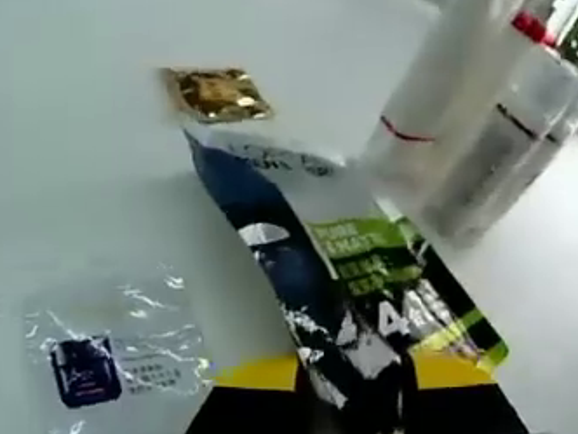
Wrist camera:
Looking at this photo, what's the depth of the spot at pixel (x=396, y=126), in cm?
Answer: 19.9cm.
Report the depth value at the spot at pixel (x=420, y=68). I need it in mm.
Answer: 176mm.
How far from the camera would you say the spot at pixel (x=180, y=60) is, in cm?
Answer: 24.3cm.
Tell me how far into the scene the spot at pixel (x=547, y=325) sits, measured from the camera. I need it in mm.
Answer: 179mm.
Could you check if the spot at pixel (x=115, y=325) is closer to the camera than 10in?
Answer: Yes.
